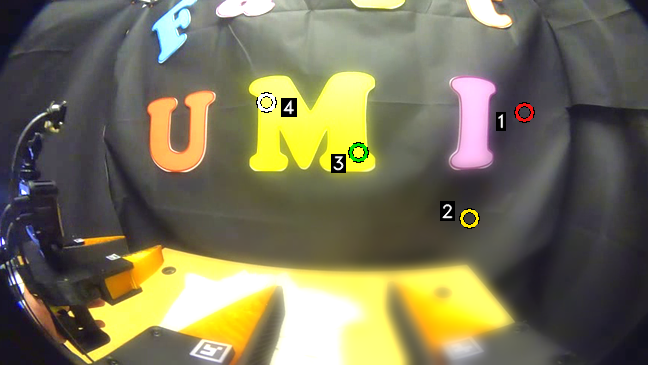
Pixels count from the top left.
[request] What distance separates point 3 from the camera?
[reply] 64.9 cm
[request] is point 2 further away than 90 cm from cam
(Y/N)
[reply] N
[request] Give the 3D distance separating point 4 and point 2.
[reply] 73.0 cm
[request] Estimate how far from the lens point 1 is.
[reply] 53.6 cm
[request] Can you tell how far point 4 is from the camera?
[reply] 66.1 cm
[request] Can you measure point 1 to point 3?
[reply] 56.9 cm
